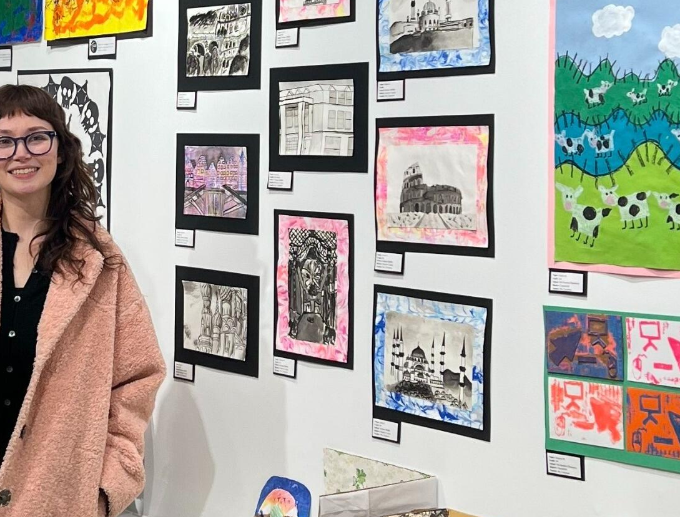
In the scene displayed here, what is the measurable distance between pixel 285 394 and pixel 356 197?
1.74ft

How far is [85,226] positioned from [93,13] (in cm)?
92

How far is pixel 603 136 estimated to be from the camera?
228 centimetres

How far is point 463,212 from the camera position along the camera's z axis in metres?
2.54

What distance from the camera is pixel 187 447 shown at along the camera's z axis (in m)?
3.27

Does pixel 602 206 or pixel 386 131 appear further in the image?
pixel 386 131

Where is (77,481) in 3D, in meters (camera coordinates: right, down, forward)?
(-0.55, 0.47, 2.65)

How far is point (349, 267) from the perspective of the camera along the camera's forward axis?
2786 mm

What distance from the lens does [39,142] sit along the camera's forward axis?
276cm

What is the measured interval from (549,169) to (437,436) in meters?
0.62

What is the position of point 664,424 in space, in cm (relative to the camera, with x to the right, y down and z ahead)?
(57, 29, 221)

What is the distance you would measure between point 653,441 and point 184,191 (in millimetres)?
1472

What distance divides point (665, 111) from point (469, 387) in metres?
0.69

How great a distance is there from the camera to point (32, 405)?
264 centimetres

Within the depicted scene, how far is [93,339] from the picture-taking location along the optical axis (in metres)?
2.71

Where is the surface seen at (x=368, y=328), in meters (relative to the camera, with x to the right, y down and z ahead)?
(0.06, 0.15, 2.76)

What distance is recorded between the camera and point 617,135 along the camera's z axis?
7.39ft

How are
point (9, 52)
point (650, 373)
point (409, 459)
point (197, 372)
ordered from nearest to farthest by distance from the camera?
point (650, 373), point (409, 459), point (197, 372), point (9, 52)

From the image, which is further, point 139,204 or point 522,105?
point 139,204

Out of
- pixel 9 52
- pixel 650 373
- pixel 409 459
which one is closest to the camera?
pixel 650 373

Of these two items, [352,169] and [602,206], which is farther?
[352,169]

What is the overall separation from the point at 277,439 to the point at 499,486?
2.27ft

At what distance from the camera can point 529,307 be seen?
7.94 feet
